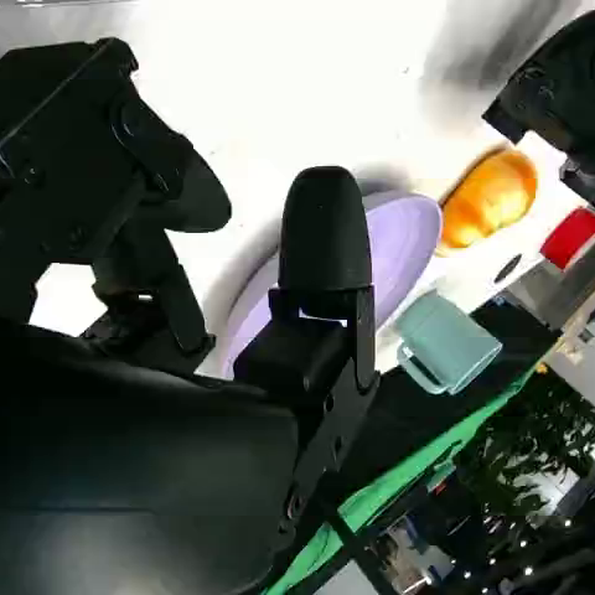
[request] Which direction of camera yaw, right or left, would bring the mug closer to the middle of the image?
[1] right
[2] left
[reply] [1]
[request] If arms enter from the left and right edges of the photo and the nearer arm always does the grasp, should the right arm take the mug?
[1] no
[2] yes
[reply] [2]
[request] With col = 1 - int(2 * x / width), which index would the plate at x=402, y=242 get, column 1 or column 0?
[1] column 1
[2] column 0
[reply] [2]
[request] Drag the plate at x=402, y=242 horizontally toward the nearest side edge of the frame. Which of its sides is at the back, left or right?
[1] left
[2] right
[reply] [1]
